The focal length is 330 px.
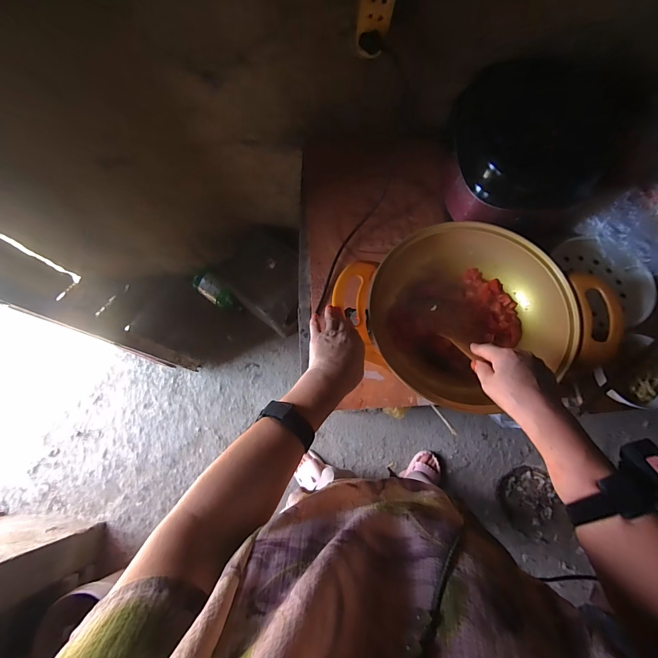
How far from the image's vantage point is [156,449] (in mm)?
1391

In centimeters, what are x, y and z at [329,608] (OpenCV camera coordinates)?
(0.0, 16.1, 18.9)

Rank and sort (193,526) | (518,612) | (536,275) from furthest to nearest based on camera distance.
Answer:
(536,275), (193,526), (518,612)

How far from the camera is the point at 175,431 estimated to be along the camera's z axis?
1407 millimetres

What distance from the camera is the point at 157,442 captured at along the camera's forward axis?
4.588ft

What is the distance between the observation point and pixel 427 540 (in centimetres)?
24.8

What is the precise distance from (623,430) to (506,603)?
1.580 m

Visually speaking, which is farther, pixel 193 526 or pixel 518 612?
pixel 193 526

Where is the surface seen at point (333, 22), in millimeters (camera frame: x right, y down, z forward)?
(8, -569, 630)

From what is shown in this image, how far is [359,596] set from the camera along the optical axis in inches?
8.18

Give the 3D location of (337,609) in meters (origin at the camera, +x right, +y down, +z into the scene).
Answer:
(0.005, 0.165, 0.193)

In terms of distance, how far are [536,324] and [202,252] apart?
3.966 feet

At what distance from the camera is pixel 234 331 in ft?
4.781

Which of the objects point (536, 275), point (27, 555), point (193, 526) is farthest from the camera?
point (27, 555)

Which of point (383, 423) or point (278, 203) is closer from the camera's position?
point (278, 203)

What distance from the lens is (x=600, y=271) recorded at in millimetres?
703

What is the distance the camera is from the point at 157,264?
142.7 centimetres

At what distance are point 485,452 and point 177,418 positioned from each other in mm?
1274

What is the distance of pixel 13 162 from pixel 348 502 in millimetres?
1441

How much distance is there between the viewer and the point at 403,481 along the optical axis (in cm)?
39.1

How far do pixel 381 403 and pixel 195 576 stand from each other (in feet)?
1.473

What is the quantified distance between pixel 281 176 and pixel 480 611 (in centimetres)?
100.9

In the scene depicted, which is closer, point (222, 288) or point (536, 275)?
point (536, 275)
